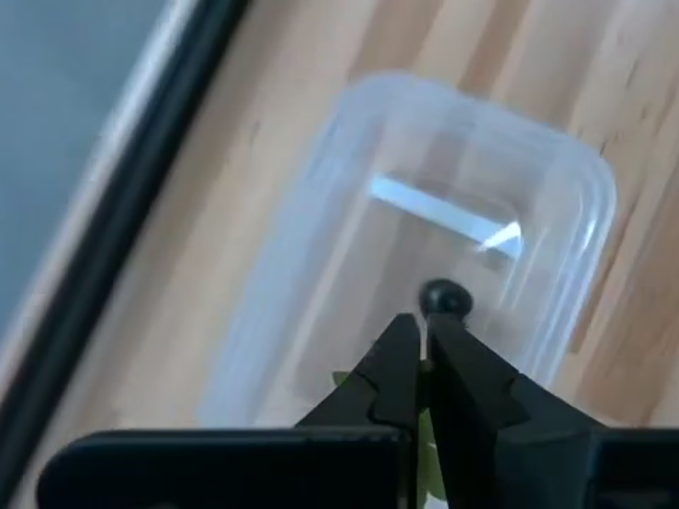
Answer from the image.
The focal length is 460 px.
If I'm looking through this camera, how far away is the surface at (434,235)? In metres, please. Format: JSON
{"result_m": 0.231}
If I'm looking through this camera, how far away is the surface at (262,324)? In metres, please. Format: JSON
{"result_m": 0.238}
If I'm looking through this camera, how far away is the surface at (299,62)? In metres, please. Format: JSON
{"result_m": 0.255}
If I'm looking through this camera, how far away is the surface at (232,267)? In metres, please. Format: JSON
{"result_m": 0.244}
